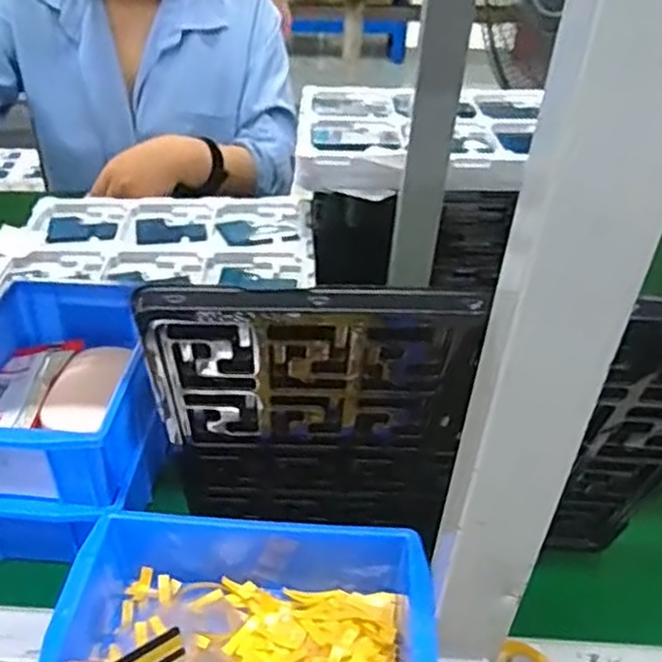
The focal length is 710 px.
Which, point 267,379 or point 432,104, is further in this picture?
point 432,104

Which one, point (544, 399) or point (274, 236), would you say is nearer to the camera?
point (544, 399)

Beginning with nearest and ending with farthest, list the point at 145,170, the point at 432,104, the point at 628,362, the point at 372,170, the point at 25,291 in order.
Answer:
1. the point at 628,362
2. the point at 25,291
3. the point at 432,104
4. the point at 372,170
5. the point at 145,170

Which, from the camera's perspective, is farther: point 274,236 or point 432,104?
point 274,236

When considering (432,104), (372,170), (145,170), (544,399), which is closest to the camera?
(544,399)

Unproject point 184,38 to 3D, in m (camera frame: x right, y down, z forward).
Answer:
(-0.207, -0.387, 1.064)

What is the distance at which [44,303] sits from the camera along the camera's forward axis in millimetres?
567

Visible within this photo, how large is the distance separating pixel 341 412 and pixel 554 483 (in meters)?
0.117

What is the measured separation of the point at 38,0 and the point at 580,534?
970 millimetres

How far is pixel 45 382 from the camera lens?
0.489 metres

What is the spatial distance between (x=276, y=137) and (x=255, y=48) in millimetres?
121

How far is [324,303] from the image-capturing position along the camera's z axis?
31.6 centimetres

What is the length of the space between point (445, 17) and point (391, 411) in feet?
1.291

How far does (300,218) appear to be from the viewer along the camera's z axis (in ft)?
2.764

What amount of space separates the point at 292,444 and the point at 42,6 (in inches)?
34.41

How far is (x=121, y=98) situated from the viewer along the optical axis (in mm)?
1073

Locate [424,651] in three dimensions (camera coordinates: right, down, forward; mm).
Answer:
(48, 163, 341)

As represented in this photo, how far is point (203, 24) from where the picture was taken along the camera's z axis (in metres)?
1.062

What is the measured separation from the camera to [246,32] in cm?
106.8

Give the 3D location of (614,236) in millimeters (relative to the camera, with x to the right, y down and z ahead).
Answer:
(93, -28, 258)

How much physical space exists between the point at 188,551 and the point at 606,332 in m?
0.287

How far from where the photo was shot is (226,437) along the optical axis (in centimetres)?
40.0

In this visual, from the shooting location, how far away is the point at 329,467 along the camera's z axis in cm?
43.0
